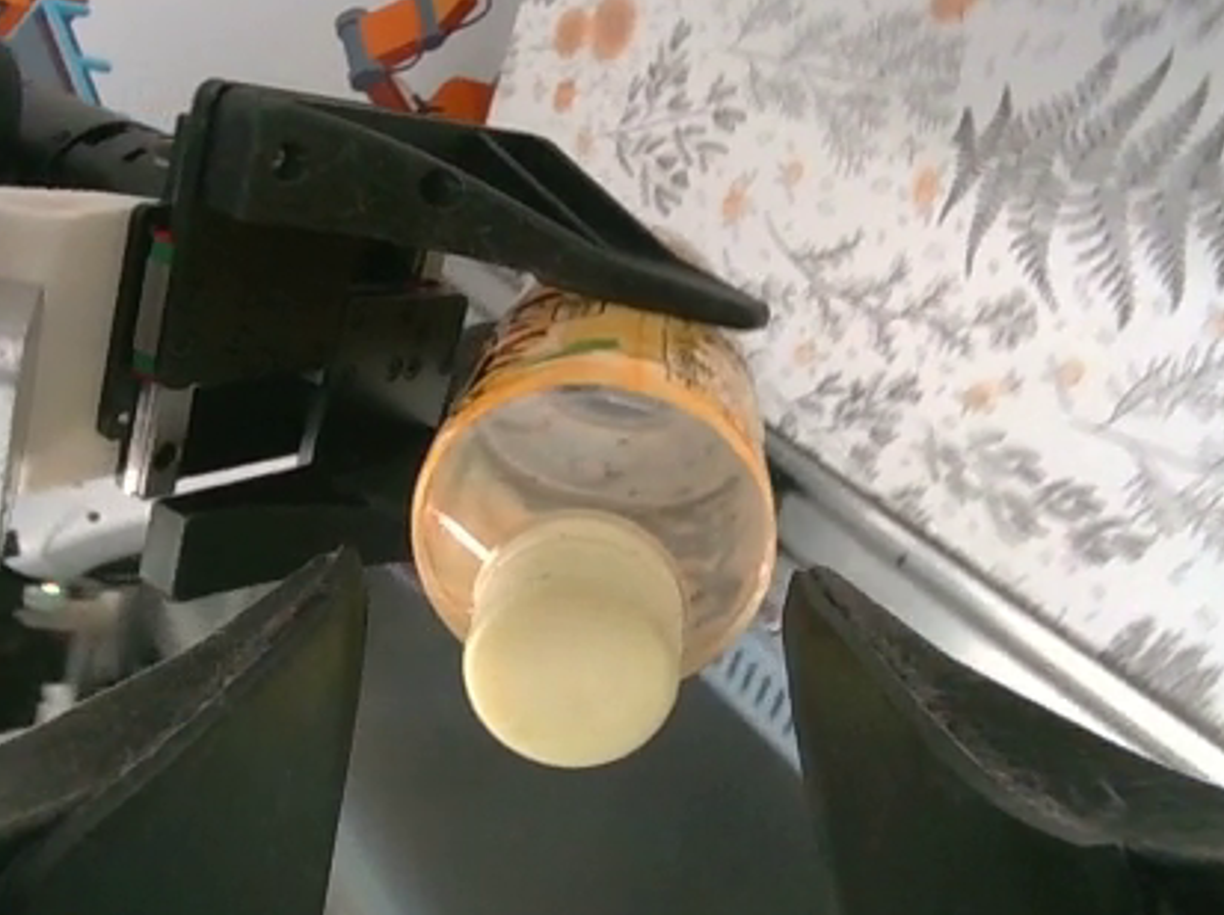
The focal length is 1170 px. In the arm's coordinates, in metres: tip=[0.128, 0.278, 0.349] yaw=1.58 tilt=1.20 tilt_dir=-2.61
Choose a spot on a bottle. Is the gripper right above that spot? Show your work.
Bottle: at (591, 513)
Where the gripper would land: (617, 581)
Offset right in the picture ≈ -0.018 m
Offset up in the picture ≈ 0.009 m
Picture right, in the arm's axes = (cos(yaw), sin(yaw)) = (cos(1.58), sin(1.58)) = (-0.009, 1.000)
Picture up, in the arm's axes = (-sin(yaw), cos(yaw)) = (-1.000, -0.009)
Move = offset right × picture right + offset up × picture up = -0.018 × (-0.009, 1.000) + 0.009 × (-1.000, -0.009) = (-0.009, -0.018) m
Goal = tip + move = (0.128, 0.278) + (-0.009, -0.018) = (0.119, 0.260) m
Length of the move = √((-0.009)² + (-0.018)²) = 0.02012 m
Lined up (within 0.02 m)? 0.02012 ≥ 0.02, so no
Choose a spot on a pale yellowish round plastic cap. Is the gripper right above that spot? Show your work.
Pale yellowish round plastic cap: at (576, 632)
Where the gripper would land: (617, 581)
Offset right in the picture ≈ -0.004 m
Offset up in the picture ≈ -0.007 m
Picture right, in the arm's axes = (cos(yaw), sin(yaw)) = (cos(1.58), sin(1.58)) = (-0.009, 1.000)
Picture up, in the arm's axes = (-sin(yaw), cos(yaw)) = (-1.000, -0.009)
Move = offset right × picture right + offset up × picture up = -0.004 × (-0.009, 1.000) + (-0.007) × (-1.000, -0.009) = (0.007, -0.004) m
Goal = tip + move = (0.128, 0.278) + (0.007, -0.004) = (0.135, 0.274) m
Length of the move = √(0.007² + (-0.004)²) = 0.008 m
Lined up (within 0.02 m)? 0.008 < 0.02, so yes
